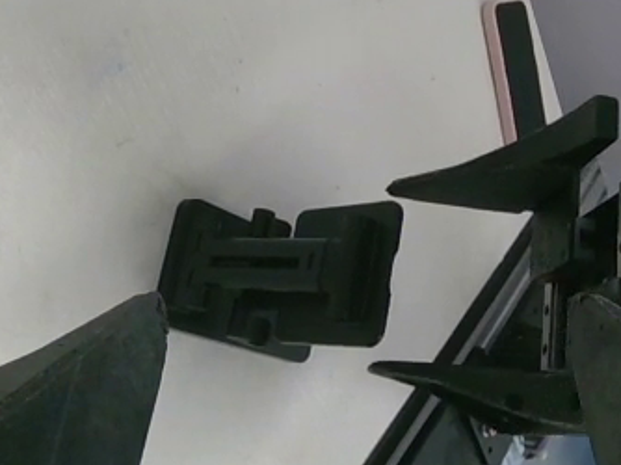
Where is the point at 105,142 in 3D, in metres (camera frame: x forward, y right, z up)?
(0.363, -0.099, 0.044)

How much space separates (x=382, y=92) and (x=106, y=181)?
0.239 metres

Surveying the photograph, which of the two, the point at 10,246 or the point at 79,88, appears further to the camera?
the point at 79,88

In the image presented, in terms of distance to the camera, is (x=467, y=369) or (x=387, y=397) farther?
(x=387, y=397)

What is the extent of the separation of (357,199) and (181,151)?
0.151 metres

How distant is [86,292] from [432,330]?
29.8cm

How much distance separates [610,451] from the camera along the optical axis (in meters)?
0.120

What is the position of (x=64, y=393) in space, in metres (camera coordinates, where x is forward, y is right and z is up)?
(0.105, -0.034, -0.022)

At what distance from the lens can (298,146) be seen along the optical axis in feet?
1.517

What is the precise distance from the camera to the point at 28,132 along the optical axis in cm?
33.5

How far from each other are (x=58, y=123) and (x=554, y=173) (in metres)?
0.231

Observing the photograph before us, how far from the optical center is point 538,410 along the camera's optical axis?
11.43 inches

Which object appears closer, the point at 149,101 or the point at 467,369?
the point at 467,369

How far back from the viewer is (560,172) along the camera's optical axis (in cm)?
32.9

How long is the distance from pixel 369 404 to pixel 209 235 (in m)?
0.198

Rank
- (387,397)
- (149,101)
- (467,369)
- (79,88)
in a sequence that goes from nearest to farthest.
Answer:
(467,369) < (79,88) < (149,101) < (387,397)

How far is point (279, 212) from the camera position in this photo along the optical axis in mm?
449

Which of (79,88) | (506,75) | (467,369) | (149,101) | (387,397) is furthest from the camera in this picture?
(506,75)

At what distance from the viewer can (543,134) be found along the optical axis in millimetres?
324

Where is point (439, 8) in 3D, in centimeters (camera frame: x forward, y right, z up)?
(59.7, 10.8, 18.6)

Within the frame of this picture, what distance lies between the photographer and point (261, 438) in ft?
1.407

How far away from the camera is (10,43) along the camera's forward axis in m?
0.331

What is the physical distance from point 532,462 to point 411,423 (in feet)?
0.680
